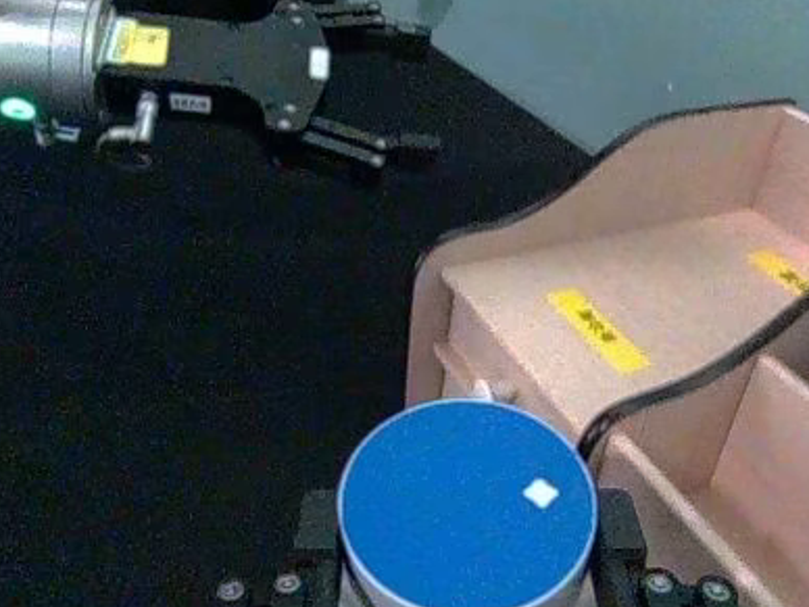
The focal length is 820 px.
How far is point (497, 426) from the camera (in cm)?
16.0
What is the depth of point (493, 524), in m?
0.148
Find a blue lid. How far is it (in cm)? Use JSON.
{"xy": [463, 501], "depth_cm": 15.1}
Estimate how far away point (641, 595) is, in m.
0.138
